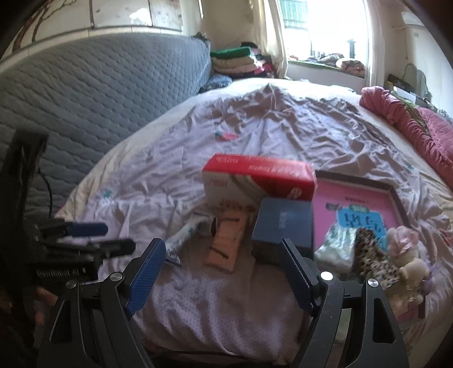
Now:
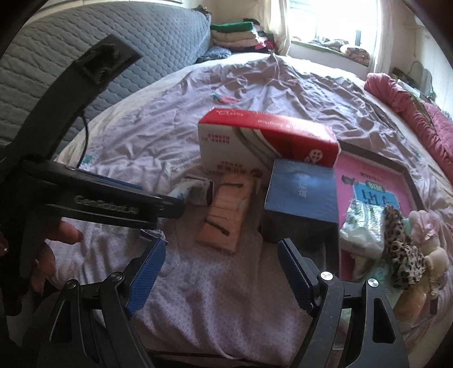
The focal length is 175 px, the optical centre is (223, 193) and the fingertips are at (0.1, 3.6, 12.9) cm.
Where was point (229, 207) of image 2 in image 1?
[228, 237]
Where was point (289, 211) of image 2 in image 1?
[271, 240]
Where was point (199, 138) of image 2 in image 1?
[203, 181]
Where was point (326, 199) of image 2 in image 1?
[303, 228]
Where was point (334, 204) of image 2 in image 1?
[310, 232]
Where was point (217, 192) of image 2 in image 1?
[219, 226]
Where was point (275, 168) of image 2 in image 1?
[262, 206]
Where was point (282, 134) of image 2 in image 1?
[268, 178]
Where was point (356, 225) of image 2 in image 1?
[328, 247]
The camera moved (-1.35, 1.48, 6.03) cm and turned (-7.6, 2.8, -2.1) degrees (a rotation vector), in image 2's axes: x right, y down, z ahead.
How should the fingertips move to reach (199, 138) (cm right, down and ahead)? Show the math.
Match in image 1: (203, 181)
Lens distortion: too large to triangulate
Depth ≈ 21.8 cm
Right of the camera ≈ -3.1 cm
Down from the camera ≈ -7.2 cm
From the fingertips = (right, down, depth) - fingertips = (-3.1, -7.2, 21.8) - (0.1, 3.6, 12.9) = (-3.2, -10.8, 8.9) cm
Between the fingers? no
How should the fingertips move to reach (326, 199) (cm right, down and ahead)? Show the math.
Match in image 1: (303, 228)
Lens distortion: too large to triangulate
Depth ≈ 14.8 cm
Right of the camera ≈ 9.9 cm
Down from the camera ≈ 0.5 cm
From the fingertips = (right, down, depth) - fingertips = (9.9, 0.5, 14.8) - (0.1, 3.6, 12.9) = (9.8, -3.1, 1.9) cm
Between the fingers? no
